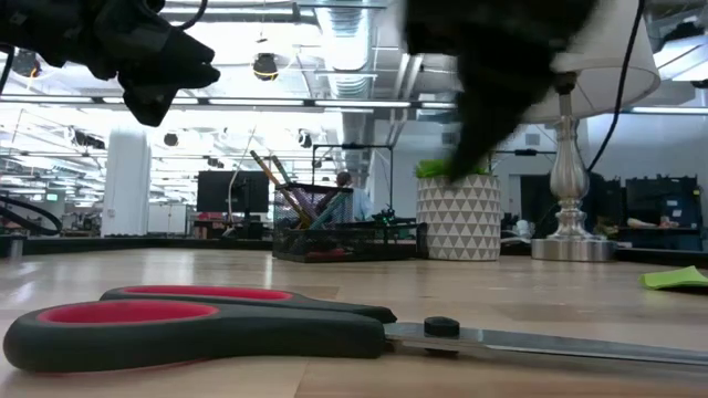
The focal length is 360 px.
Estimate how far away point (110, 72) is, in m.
0.33
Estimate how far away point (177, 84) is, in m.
0.33
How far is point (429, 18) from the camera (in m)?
0.24
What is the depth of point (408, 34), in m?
0.26
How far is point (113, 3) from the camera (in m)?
0.27
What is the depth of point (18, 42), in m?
0.30
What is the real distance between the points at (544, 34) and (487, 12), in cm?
3.7
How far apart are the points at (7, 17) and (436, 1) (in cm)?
33.3
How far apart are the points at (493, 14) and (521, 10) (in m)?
0.05
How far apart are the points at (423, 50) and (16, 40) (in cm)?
33.6
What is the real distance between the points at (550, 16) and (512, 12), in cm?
4.2
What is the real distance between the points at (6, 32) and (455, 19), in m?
0.36
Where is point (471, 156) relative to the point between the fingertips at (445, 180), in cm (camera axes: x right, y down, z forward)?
1.2, -1.4, -1.8
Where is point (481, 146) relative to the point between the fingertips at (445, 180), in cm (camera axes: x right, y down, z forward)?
1.7, -2.0, -2.1
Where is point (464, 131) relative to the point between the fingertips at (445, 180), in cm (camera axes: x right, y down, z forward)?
0.7, -3.0, -1.9
